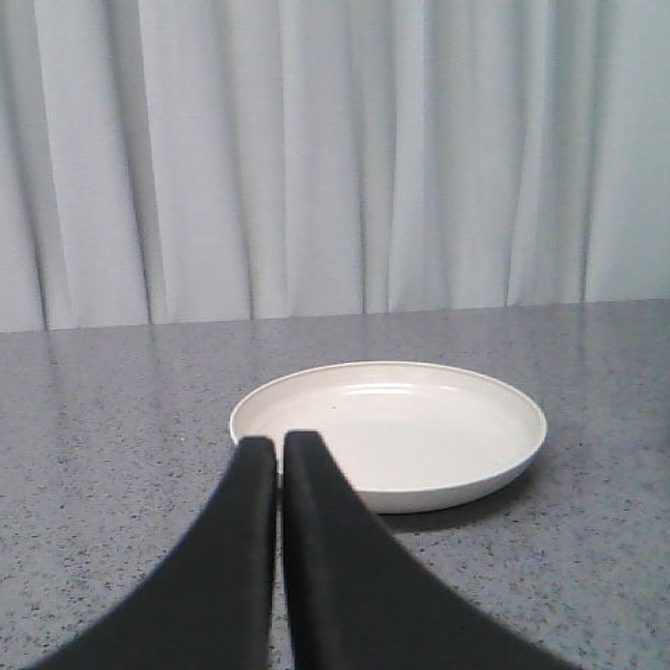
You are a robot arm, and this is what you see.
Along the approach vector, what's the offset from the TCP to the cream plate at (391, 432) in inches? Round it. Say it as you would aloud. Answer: Twelve inches.
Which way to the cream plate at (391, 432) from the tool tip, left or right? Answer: Right.
